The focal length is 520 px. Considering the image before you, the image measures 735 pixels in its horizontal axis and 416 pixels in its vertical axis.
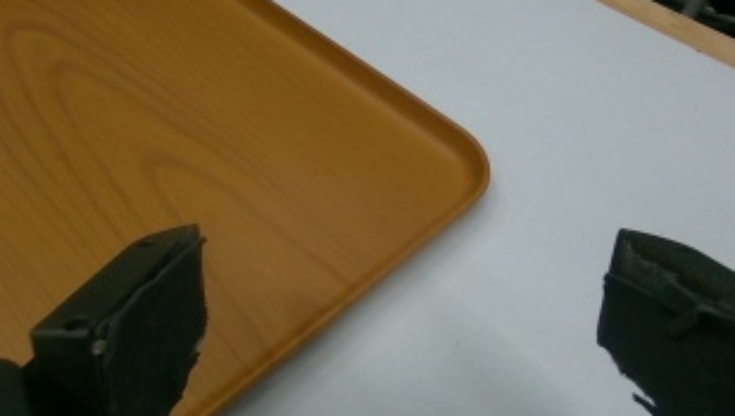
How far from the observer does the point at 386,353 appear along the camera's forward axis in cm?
18.7

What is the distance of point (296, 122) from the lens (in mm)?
259

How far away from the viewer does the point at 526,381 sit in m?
0.187

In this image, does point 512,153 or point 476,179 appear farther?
point 512,153

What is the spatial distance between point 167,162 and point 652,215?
0.759 feet

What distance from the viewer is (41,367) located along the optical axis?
6.2 cm

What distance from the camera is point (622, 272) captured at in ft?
0.284

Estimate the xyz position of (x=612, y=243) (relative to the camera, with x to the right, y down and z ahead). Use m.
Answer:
(0.112, 0.017, 0.239)

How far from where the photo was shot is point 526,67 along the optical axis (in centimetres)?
32.9

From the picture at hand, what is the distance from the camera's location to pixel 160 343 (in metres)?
0.075

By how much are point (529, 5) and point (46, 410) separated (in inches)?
15.65

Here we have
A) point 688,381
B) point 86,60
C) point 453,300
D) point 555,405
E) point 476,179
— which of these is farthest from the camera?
point 86,60

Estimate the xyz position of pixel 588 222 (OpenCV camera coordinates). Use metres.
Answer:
(0.104, 0.007, 0.246)

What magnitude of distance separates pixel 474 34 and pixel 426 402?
25.4cm

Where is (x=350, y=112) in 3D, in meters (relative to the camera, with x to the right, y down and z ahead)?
(-0.009, -0.049, 0.269)

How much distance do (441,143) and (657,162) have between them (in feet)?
0.401

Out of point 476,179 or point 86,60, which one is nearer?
point 476,179

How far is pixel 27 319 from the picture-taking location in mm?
172

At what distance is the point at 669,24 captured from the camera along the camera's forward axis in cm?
42.7

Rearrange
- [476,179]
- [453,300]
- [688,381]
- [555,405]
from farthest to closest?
[476,179], [453,300], [555,405], [688,381]

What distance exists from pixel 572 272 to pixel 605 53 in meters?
0.198

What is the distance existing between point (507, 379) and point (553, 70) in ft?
0.715

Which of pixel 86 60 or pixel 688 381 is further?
pixel 86 60
